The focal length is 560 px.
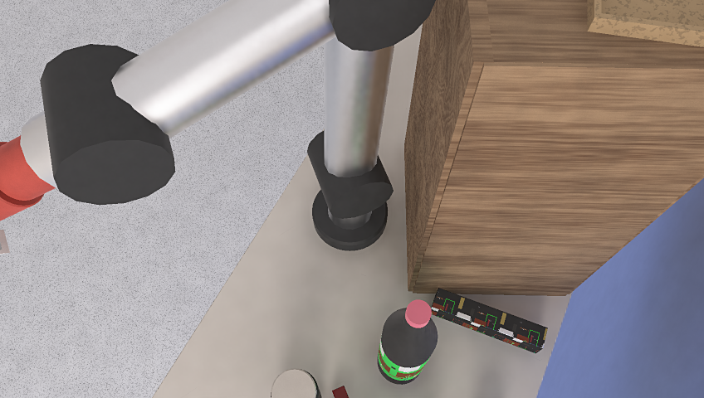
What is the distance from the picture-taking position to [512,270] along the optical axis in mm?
872

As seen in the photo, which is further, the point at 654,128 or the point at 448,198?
the point at 448,198

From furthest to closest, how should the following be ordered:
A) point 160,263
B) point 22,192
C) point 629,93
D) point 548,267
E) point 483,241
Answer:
point 160,263 > point 548,267 > point 483,241 > point 22,192 > point 629,93

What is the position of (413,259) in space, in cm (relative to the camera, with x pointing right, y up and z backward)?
(9.9, -9.6, -89.4)

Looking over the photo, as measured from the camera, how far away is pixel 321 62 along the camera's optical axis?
2.199 m

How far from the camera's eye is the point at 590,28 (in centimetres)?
46.0

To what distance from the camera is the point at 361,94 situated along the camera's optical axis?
0.662 meters

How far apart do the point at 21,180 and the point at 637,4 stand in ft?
1.945

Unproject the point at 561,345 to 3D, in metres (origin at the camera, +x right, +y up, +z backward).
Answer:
(0.529, -0.370, -1.413)

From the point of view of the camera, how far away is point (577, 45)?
45.7 centimetres

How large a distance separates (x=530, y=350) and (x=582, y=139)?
1.663 feet

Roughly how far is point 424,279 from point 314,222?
0.228 m

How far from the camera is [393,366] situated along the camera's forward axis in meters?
0.803

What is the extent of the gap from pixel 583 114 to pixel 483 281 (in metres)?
0.469

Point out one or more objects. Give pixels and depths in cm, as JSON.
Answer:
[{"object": "box", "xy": [489, 321], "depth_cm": 92.0}, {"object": "bottle", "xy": [407, 342], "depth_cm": 72.4}]

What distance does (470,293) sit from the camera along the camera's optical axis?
0.983 metres

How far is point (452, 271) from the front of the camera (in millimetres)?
881

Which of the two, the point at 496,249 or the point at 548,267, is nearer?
the point at 496,249
